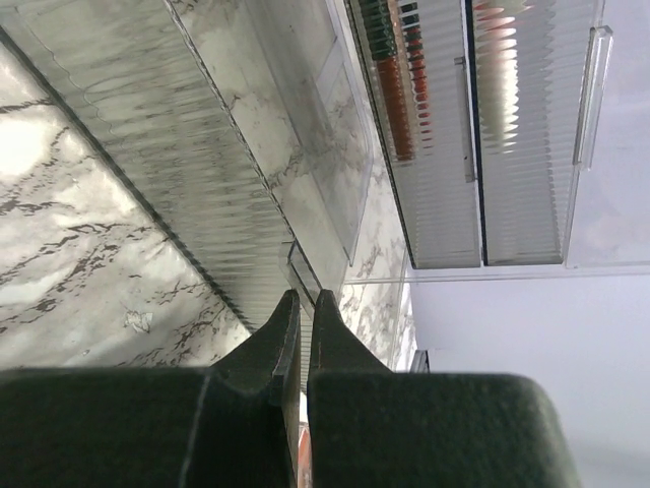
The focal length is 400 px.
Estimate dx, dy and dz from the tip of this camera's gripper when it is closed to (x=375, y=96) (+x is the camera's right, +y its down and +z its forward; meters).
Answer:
(0.031, -0.098, 0.057)

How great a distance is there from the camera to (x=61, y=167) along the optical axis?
110 millimetres

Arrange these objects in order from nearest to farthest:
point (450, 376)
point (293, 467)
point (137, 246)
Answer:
point (450, 376)
point (293, 467)
point (137, 246)

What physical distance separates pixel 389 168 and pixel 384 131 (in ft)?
0.080

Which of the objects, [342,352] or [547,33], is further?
[547,33]

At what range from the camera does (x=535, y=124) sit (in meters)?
0.198

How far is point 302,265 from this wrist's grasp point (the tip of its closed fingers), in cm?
1.6

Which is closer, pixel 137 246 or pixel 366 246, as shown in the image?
pixel 137 246

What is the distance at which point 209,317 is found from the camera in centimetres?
16.7

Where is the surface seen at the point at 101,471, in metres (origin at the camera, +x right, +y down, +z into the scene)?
(-0.017, 0.016, 0.029)

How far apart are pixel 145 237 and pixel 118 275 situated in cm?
1.7

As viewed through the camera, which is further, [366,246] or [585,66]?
[366,246]

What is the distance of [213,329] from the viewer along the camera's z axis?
0.555 feet

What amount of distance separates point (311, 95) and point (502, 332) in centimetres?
50.6

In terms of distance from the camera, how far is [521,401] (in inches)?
1.27

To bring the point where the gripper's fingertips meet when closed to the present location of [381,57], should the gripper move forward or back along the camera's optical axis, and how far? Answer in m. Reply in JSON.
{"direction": "forward", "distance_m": 0.042}

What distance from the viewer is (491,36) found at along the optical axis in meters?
0.173

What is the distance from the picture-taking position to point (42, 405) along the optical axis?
0.032 m

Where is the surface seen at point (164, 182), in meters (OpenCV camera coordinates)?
(-0.052, -0.021, 0.126)

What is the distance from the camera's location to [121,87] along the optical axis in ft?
0.338

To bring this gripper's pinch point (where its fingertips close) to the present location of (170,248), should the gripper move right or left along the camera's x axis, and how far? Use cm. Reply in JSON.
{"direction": "left", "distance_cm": 5.2}

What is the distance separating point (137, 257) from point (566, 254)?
0.847ft

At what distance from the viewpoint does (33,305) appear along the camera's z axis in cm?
10.1

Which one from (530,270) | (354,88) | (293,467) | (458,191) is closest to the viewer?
(293,467)

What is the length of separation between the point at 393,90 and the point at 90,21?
0.472 feet

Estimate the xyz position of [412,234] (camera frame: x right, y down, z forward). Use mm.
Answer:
(58, -10, 272)

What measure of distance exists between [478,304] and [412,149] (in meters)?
0.464
